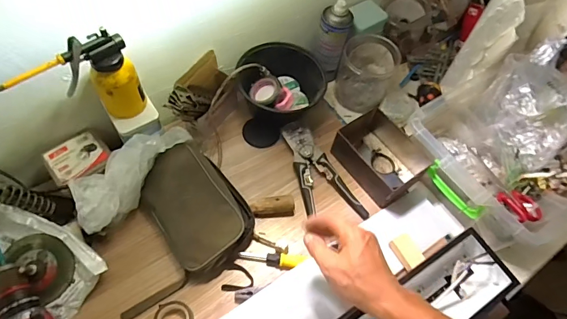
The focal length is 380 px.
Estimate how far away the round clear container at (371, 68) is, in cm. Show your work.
Edge pixels: (380, 35), (348, 110)
Real size ~ 17.1 cm
Apparent size = sqrt((380 - 348)**2 + (110 - 35)**2) = 82 px
Distance = focal length * real size / apparent size = 380 * 17.1 / 82 = 79.2 cm
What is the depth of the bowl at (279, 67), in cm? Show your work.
Edge pixels: (238, 80), (327, 80)
Real size ~ 17.3 cm
Apparent size = 327 - 238 = 89 px
Distance = focal length * real size / apparent size = 380 * 17.3 / 89 = 73.9 cm
